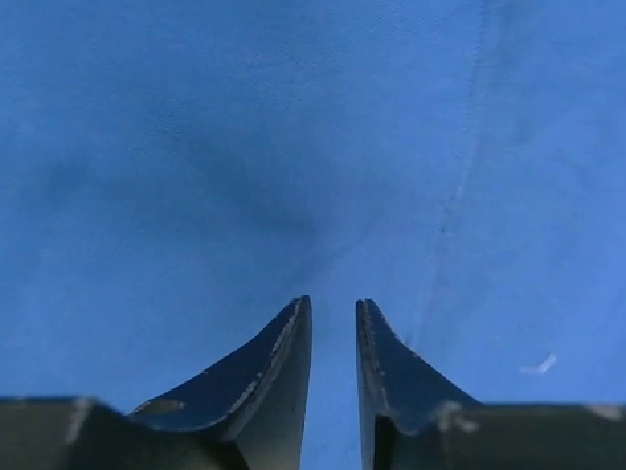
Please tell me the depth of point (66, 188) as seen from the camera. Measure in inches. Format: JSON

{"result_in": 6.4}

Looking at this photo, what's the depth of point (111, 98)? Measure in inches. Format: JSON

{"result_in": 6.1}

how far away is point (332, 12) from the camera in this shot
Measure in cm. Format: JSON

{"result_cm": 15.8}

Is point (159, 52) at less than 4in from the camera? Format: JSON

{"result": false}

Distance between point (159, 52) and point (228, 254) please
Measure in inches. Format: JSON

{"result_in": 2.8}

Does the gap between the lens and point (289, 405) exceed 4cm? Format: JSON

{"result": true}

